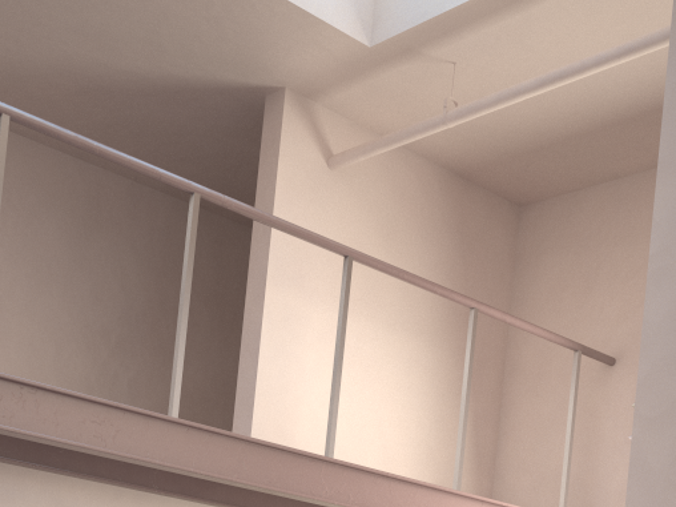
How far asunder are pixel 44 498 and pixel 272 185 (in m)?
2.20

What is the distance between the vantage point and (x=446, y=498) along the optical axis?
5.98 m

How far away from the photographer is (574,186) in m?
7.67

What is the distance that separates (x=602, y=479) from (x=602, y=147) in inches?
70.6

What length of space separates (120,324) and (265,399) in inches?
73.3

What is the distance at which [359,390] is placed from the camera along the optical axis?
6.82m

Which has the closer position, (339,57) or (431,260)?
(339,57)

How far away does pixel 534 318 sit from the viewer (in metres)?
7.64

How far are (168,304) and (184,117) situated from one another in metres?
1.38

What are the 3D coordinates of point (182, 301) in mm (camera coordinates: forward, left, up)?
(5122, 633, -187)

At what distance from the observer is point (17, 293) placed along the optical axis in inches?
293

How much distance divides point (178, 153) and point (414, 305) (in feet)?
5.61

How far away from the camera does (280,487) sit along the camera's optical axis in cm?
527

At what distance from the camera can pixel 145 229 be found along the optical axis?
322 inches

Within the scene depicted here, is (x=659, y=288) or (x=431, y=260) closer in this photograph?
(x=659, y=288)

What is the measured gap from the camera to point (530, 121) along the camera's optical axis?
696 centimetres

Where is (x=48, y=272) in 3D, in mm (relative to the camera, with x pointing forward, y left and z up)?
(7616, 1755, -103)

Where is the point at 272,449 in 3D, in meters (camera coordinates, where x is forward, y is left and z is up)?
(5.28, 0.28, -0.82)

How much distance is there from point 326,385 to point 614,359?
5.51 feet

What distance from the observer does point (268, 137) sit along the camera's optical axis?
22.4ft

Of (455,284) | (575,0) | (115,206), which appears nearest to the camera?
(575,0)

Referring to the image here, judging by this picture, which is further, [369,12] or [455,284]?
[455,284]

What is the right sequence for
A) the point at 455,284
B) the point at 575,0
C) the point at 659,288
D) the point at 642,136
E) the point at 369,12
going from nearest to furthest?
the point at 659,288 → the point at 575,0 → the point at 369,12 → the point at 642,136 → the point at 455,284
